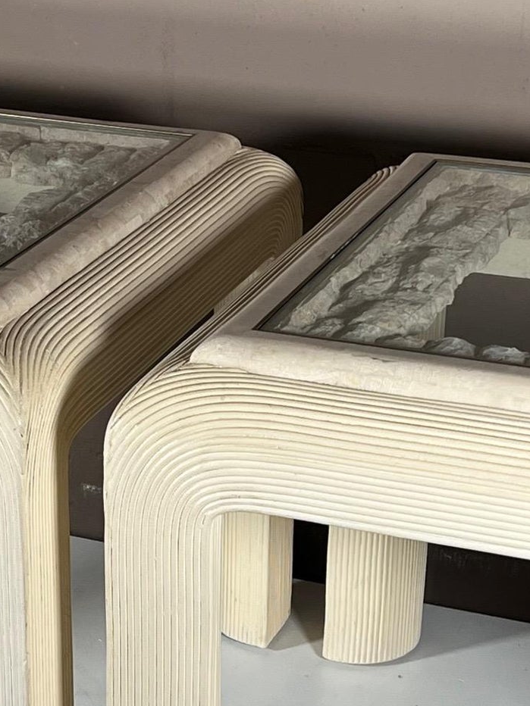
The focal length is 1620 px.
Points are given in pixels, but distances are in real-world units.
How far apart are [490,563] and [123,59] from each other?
670 millimetres

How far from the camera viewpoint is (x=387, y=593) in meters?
1.60

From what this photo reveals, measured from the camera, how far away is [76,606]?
1.72 metres

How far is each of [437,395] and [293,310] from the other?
0.50 ft

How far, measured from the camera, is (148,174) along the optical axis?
1.39 m

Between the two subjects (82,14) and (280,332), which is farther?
(82,14)

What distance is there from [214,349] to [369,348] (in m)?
0.10

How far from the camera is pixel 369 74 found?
5.43ft

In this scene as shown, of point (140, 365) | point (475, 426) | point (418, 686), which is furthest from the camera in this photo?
point (418, 686)

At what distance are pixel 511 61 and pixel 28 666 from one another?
0.80 metres

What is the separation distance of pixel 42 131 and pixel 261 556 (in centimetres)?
47

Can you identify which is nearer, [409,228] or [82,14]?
[409,228]

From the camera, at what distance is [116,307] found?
1.19 metres

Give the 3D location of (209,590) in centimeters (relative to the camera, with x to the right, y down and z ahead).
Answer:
(-4, 16, 108)

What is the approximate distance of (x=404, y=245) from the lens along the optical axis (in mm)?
1258

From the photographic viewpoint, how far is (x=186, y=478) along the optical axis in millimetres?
1053

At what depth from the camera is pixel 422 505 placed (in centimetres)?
101

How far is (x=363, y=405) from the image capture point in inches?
39.8

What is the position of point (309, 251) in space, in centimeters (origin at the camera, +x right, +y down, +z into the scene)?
(3, -8, 124)

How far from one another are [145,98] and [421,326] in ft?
2.35

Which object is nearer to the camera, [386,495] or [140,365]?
[386,495]

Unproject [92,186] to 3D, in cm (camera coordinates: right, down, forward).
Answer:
(-14, -14, 136)

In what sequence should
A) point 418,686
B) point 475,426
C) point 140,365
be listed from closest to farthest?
point 475,426 → point 140,365 → point 418,686
